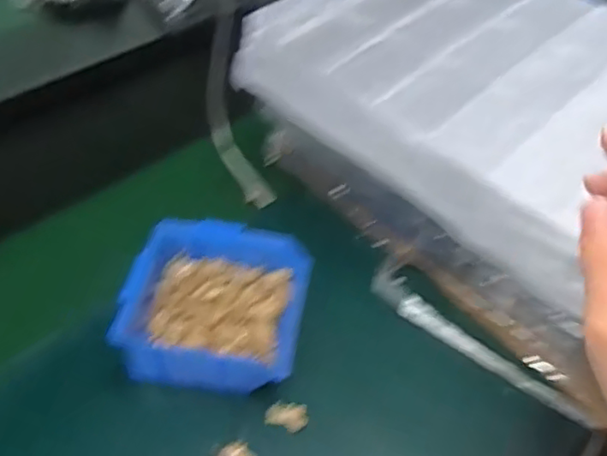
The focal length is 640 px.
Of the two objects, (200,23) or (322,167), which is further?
(200,23)

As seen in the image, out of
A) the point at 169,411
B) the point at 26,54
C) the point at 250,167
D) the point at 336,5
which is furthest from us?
the point at 26,54

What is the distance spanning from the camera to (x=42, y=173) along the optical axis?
770 mm

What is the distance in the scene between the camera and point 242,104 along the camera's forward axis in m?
0.796

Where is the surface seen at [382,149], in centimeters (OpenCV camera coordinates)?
(6.5, -6.4, 52.8)

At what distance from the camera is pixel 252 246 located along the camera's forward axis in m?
0.570

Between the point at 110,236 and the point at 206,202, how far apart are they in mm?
103

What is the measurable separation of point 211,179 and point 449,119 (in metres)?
0.285

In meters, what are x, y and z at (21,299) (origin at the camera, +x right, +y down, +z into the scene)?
(-0.258, 0.065, 0.589)

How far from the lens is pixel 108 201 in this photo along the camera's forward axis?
66.8cm

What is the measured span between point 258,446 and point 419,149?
26.2 centimetres

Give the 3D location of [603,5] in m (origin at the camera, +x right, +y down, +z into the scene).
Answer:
(0.297, -0.220, 0.638)

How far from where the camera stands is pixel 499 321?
56.4cm

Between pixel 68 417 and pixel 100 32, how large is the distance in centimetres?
69.9

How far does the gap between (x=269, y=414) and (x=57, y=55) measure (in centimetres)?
74.0

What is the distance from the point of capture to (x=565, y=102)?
21.51 inches

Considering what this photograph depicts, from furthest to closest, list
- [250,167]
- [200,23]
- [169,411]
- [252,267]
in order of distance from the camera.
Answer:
[200,23]
[250,167]
[252,267]
[169,411]

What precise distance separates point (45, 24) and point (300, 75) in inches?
23.66

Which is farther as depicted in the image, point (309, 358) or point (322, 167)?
point (322, 167)

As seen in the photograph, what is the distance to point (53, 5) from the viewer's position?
959 mm

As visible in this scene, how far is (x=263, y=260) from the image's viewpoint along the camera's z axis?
1.865 feet

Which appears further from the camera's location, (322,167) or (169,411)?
(322,167)

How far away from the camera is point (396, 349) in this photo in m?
0.557
